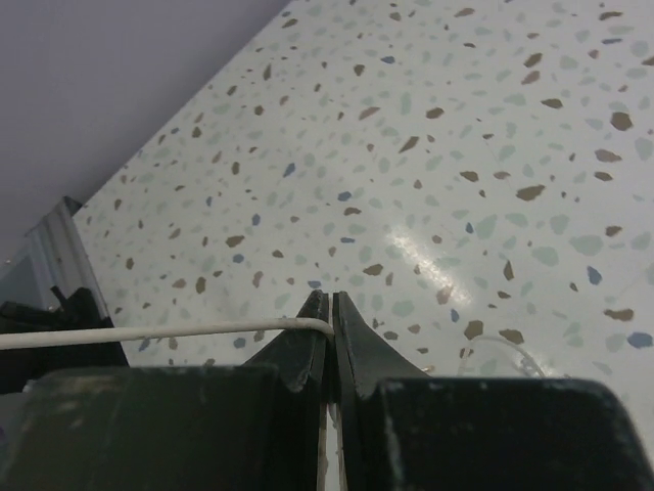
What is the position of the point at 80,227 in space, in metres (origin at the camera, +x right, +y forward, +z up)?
(-0.397, 0.620, 0.037)

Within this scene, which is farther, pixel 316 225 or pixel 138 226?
pixel 138 226

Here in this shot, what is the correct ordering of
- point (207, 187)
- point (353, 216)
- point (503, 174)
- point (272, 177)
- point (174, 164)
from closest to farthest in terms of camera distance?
1. point (503, 174)
2. point (353, 216)
3. point (272, 177)
4. point (207, 187)
5. point (174, 164)

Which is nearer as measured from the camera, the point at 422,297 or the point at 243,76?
the point at 422,297

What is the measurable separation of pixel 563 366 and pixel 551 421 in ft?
1.096

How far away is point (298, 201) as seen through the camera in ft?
1.547

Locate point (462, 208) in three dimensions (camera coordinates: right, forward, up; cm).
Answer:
(12.4, 39.1, 4.2)

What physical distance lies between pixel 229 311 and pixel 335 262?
0.136 m

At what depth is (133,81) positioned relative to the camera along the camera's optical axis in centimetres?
59.6

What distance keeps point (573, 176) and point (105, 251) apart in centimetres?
59.1

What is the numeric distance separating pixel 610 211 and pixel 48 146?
716 mm

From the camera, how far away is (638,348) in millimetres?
298

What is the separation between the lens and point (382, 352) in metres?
0.088

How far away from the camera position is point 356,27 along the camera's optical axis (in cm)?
54.1

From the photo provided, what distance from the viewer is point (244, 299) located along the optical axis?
0.452 meters

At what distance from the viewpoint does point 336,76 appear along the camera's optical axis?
20.54 inches

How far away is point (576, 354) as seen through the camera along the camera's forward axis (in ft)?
1.024

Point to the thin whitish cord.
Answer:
(153,333)
